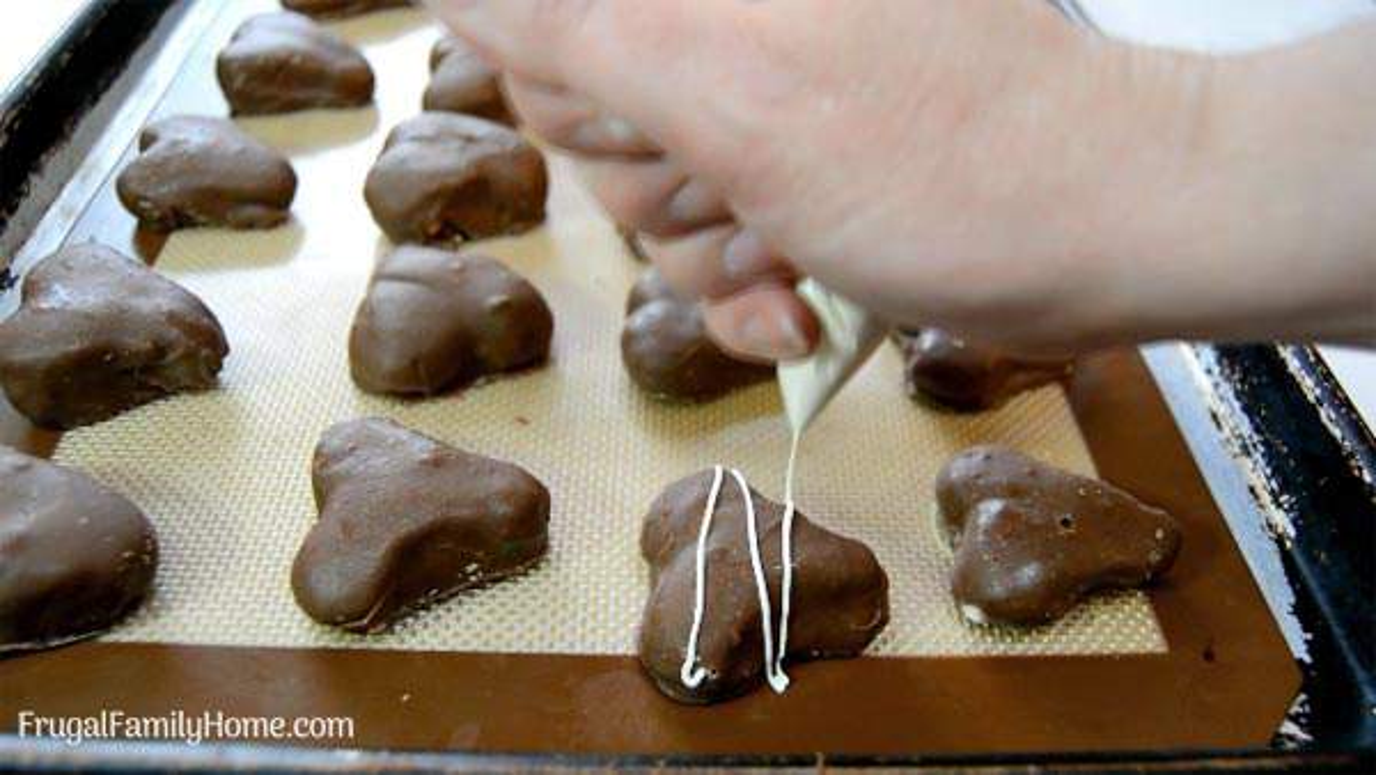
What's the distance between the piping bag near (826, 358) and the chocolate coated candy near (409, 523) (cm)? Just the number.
8.7

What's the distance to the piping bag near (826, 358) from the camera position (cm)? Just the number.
32.7

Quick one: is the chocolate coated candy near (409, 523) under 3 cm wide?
No.

